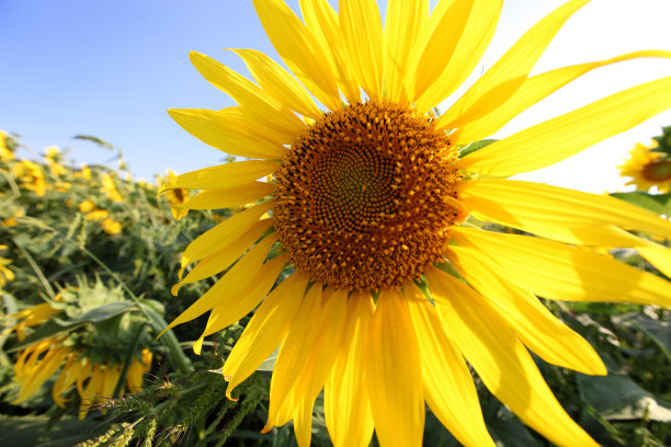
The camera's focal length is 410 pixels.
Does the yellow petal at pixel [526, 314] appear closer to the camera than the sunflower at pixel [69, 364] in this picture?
Yes
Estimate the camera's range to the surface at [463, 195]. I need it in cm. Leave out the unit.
26.8
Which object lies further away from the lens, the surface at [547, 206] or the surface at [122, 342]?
surface at [122, 342]
